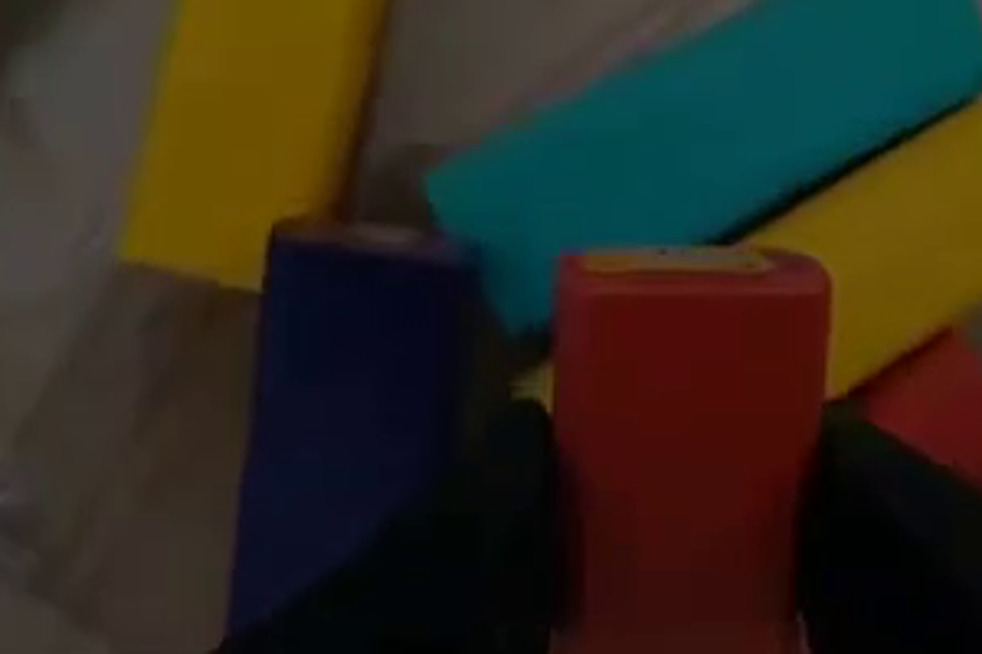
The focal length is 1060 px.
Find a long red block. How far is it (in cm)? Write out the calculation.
Location: (682, 495)
Edges: (571, 550), (793, 555)
Span in pixels = √((793 − 571)² + (555 − 550)²) = 222 px
Real span ≈ 1.9 cm
Distance = focal length × real span / span in pixels = 1060 × 1.9 / 222 = 9.1 cm
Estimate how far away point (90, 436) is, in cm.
14.7
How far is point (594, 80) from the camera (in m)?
0.15
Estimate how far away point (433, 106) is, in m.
0.15
